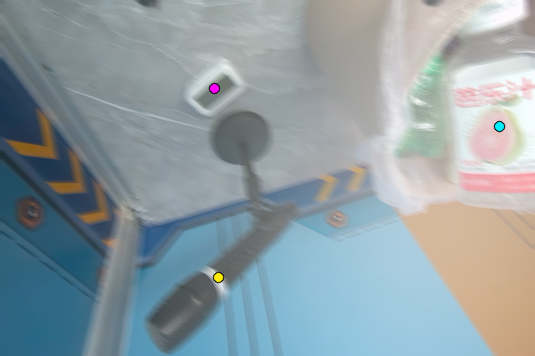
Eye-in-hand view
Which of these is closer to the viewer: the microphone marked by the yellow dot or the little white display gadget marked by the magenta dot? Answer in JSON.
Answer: {"result": "microphone"}
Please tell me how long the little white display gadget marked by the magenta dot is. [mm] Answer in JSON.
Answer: {"result_mm": 92}
